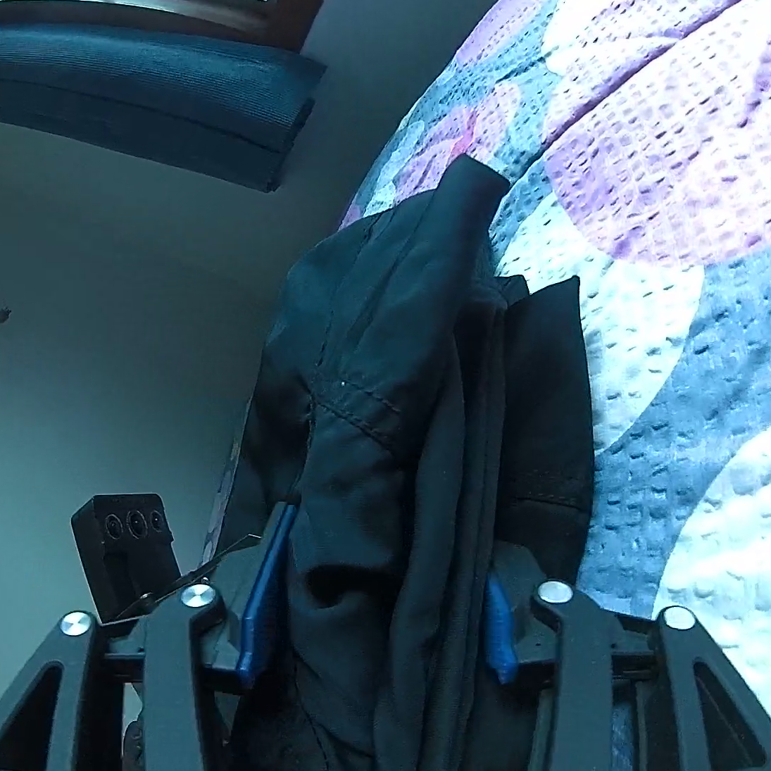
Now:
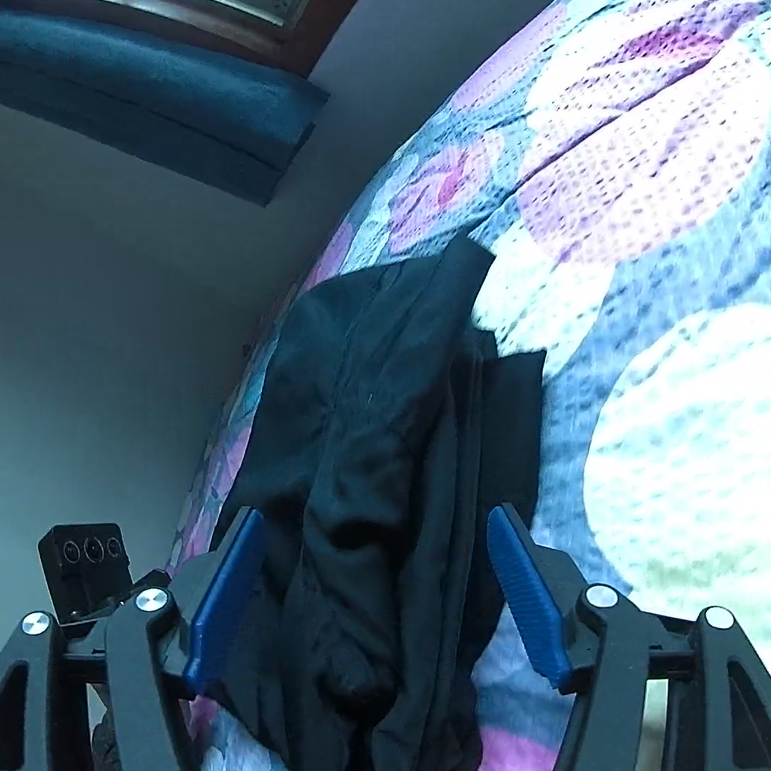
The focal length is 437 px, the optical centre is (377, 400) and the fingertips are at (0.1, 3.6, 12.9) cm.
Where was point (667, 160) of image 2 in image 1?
[759, 101]
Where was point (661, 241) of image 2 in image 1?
out of view
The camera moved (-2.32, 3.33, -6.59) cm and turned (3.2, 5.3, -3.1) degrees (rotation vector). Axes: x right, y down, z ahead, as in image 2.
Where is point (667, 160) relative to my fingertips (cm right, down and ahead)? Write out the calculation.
In image 1: (759, 101)
Lens distortion: too large to triangulate
Estimated depth ≈ 14.9 cm
Right of the camera ≈ 13.7 cm
Down from the camera ≈ -11.4 cm
From the fingertips = (right, down, depth) - fingertips = (13.7, -11.4, 14.9) - (0.1, 3.6, 12.9) = (13.6, -15.0, 2.0) cm
Is that point where the fingertips would close? no
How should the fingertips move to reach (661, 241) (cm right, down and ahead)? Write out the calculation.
In image 1: out of view, so can't triangulate
Estimated depth ≈ 14.2 cm
Right of the camera ≈ 11.6 cm
Down from the camera ≈ -6.5 cm
From the fingertips = (right, down, depth) - fingertips = (11.6, -6.5, 14.2) - (0.1, 3.6, 12.9) = (11.5, -10.1, 1.3) cm
Is that point where the fingertips would close? no
